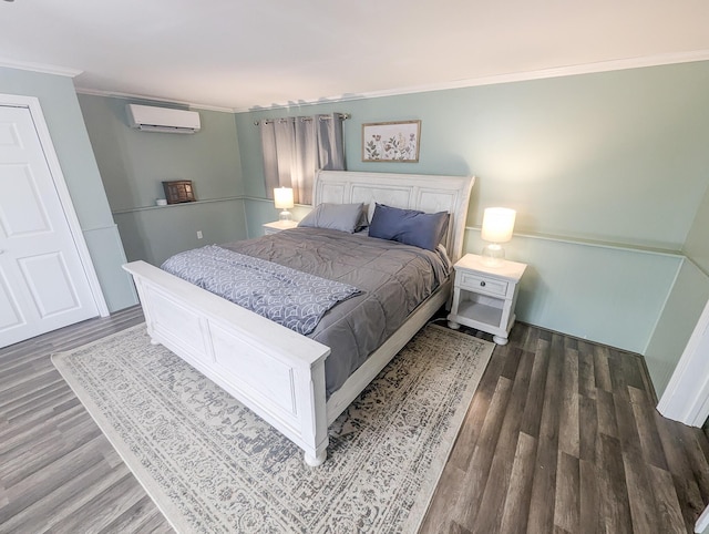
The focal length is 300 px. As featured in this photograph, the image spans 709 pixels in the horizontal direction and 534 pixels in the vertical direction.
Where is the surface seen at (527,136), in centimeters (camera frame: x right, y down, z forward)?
(147, -111, 252)

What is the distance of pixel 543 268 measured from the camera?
2.66 metres

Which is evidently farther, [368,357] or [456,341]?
[456,341]

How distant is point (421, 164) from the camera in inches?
123

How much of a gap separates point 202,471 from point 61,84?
3183 mm

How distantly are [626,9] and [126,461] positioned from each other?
10.9 feet

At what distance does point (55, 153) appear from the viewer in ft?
8.27

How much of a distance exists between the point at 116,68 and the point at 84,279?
1925 millimetres

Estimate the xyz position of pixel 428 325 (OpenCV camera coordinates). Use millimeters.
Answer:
(706, 557, 2844)

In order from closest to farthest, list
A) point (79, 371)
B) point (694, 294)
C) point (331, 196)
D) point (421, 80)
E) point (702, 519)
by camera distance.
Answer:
point (702, 519) < point (694, 294) < point (79, 371) < point (421, 80) < point (331, 196)

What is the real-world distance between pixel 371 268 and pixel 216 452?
57.1 inches

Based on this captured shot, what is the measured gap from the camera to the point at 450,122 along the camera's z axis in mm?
2850

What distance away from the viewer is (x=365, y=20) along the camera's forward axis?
60.5 inches

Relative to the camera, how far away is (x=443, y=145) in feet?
9.65

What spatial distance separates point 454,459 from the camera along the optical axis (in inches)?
62.8

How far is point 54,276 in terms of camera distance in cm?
271

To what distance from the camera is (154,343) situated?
8.36 feet

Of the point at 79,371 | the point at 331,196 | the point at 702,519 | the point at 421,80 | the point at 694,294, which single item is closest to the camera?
the point at 702,519

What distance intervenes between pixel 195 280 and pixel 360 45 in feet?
6.24

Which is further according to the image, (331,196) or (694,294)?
(331,196)

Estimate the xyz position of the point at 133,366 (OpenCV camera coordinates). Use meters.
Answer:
(-1.72, 0.77, 2.31)

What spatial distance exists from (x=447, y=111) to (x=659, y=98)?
149 cm
